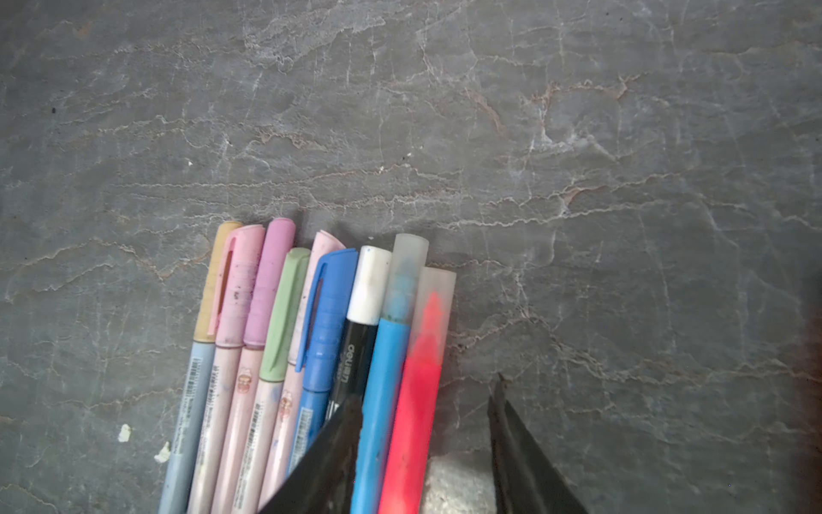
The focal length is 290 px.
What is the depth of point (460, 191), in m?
0.141
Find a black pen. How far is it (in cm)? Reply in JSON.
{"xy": [375, 258], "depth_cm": 12.8}
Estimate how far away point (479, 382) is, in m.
0.124
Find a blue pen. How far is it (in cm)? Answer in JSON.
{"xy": [332, 284], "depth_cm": 12.9}
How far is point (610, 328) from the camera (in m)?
0.116
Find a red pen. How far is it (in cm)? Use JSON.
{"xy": [403, 480], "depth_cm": 11.3}
